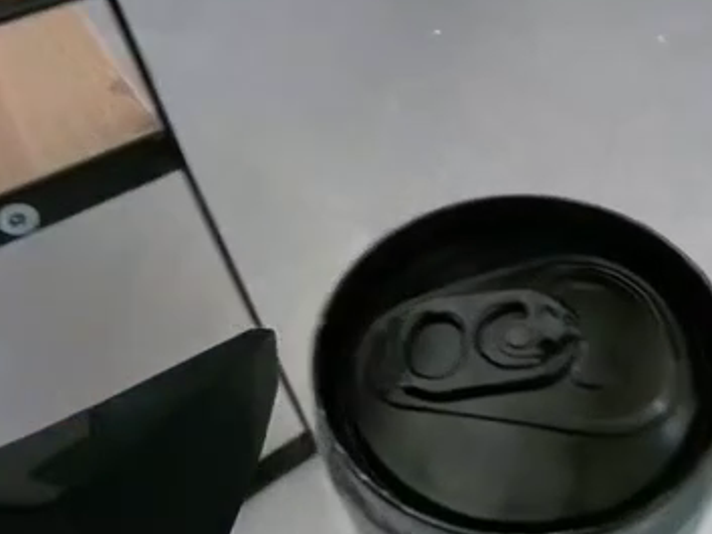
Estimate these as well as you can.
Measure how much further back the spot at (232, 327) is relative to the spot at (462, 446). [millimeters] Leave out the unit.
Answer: 239
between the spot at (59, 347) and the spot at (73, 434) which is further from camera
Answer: spot at (59, 347)
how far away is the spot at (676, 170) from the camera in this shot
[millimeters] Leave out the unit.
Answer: 330
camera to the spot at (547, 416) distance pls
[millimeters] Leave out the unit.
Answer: 78
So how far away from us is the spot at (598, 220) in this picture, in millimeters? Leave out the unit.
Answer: 95
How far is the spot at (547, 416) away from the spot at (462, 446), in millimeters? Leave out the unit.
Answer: 11
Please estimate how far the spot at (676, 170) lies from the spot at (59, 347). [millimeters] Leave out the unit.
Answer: 323
